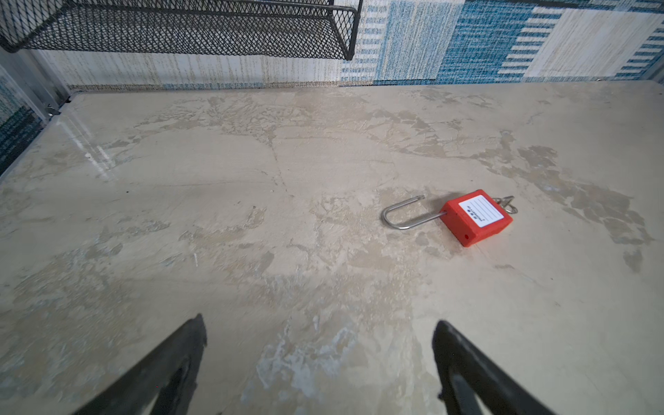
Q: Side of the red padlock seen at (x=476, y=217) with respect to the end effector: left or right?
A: right
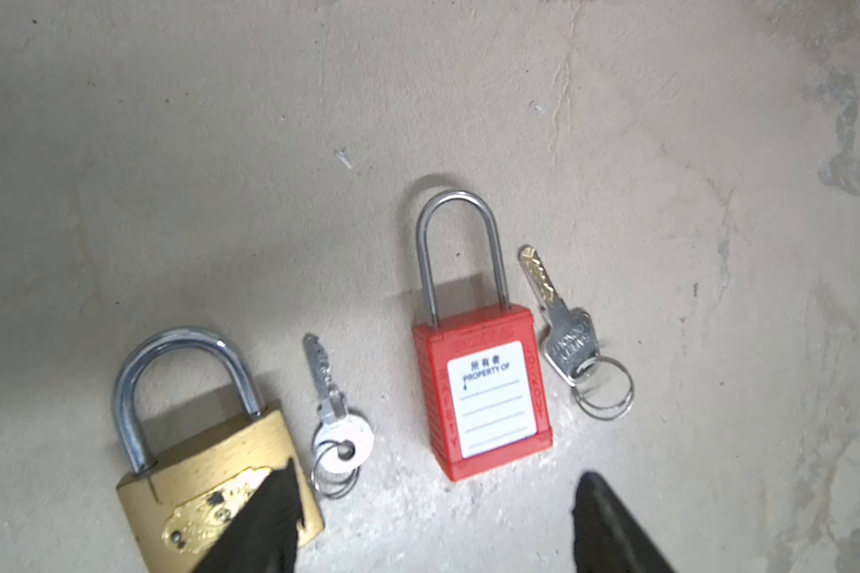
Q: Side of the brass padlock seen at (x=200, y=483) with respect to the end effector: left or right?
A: left
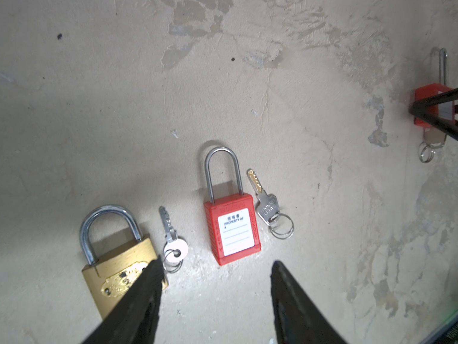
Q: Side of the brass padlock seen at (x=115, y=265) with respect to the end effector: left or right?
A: left
